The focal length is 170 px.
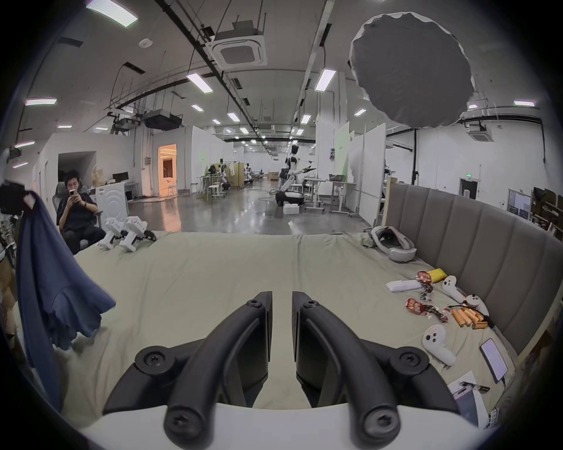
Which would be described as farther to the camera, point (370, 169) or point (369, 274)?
point (370, 169)

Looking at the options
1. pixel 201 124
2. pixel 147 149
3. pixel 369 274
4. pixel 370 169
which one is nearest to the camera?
pixel 369 274

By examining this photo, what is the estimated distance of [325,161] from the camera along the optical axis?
17.852 feet

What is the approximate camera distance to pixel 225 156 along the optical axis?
667.7 cm

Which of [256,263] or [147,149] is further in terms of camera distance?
[147,149]

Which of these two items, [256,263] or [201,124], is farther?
[201,124]

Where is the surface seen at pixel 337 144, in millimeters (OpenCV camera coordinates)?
(1490, -2164, 3993)

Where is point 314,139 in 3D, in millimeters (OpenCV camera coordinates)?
(1413, -3744, 6527)

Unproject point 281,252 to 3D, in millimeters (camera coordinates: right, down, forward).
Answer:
(-2, 124, 765)

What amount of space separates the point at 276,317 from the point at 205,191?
643.8 centimetres

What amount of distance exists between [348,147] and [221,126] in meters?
5.985

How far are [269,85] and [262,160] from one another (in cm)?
328.2

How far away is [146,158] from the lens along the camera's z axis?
5.234 meters

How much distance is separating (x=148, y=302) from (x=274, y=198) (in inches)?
187.49

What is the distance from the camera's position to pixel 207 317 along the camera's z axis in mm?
372

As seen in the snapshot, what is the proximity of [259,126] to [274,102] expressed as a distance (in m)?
1.335

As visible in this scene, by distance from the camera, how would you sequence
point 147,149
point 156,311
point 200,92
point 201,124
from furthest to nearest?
point 201,124 → point 147,149 → point 200,92 → point 156,311

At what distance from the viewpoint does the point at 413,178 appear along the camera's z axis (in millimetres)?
1081

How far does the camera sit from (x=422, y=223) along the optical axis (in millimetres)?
635

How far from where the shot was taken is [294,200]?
12.977ft

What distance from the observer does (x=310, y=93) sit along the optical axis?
5147 millimetres

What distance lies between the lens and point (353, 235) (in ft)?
3.224

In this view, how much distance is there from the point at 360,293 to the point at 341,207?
3.528m
